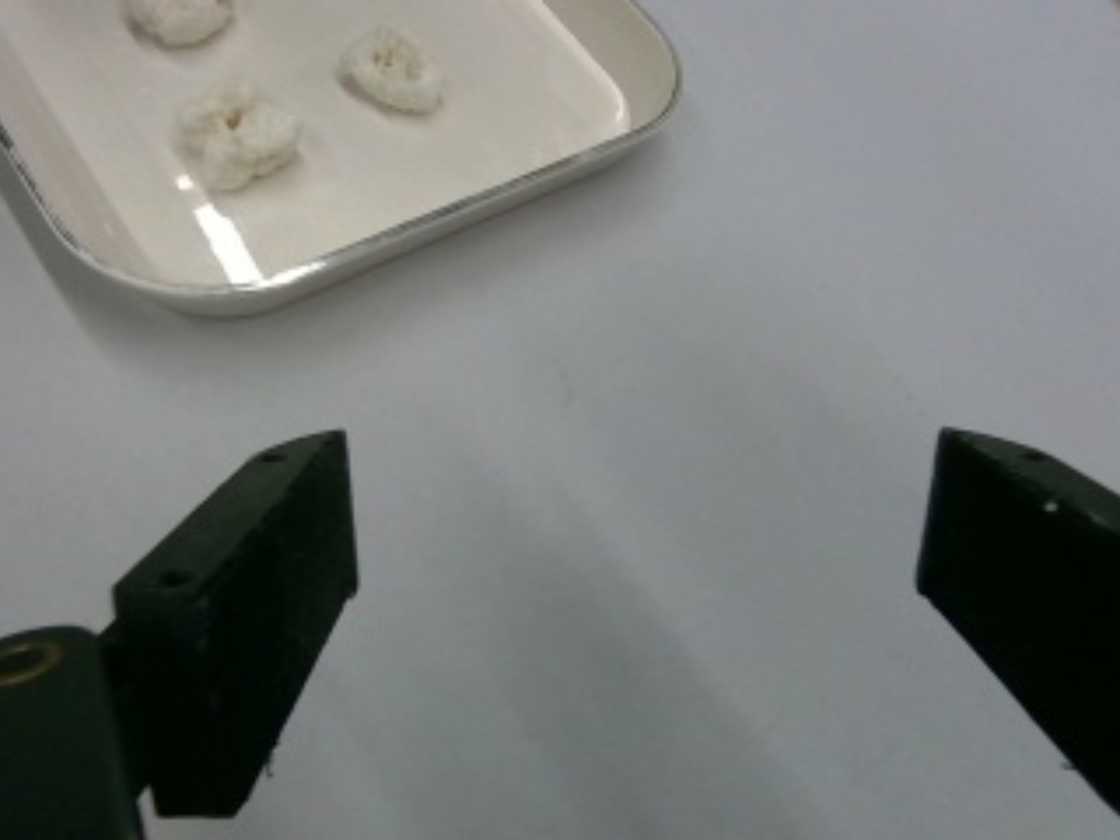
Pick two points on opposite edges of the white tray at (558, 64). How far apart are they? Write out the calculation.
Actual size ~ 12.4 cm
Edge pixels: (1, 157), (617, 157)
Size in pixels = 617 - 1 = 616 px
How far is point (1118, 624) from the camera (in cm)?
6.6
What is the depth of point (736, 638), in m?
0.152
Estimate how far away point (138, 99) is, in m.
0.171
